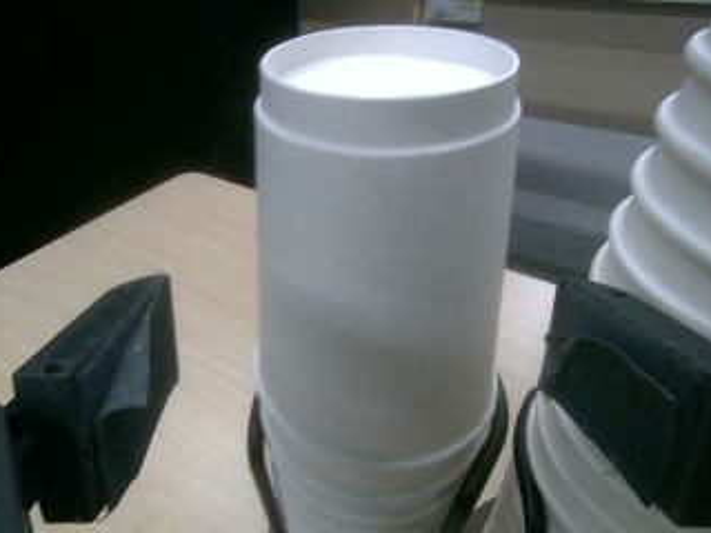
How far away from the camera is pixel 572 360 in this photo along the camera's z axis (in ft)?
0.30

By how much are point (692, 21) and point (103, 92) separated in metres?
1.27

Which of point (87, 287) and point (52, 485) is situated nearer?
point (52, 485)

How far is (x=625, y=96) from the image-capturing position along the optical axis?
129.9 centimetres

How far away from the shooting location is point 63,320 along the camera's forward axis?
1.360 ft

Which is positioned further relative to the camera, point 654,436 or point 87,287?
point 87,287

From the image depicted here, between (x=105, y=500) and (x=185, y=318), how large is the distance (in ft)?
1.21

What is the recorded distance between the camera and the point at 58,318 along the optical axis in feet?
1.37

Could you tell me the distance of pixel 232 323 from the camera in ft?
1.35

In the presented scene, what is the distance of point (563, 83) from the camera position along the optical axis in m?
1.37

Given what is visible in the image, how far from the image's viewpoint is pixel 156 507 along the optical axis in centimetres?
28.6

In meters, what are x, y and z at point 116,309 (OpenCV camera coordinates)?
(-0.040, 0.007, 0.077)

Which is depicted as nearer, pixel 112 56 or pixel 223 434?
pixel 223 434

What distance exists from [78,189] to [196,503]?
0.67m

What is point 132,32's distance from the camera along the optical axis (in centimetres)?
76.2

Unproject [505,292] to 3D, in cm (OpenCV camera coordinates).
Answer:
(13.2, 2.3, 44.2)

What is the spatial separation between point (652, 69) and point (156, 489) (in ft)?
4.64
